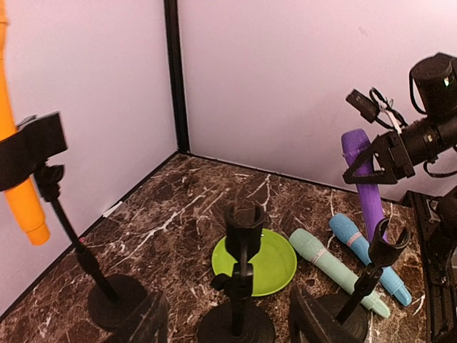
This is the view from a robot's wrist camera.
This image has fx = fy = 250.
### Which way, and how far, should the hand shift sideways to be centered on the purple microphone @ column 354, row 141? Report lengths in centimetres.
About 18.8 cm to the right.

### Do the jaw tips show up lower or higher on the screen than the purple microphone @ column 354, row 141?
In the photo, the jaw tips appear lower than the purple microphone @ column 354, row 141.

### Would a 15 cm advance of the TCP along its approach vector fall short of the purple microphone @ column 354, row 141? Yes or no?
yes

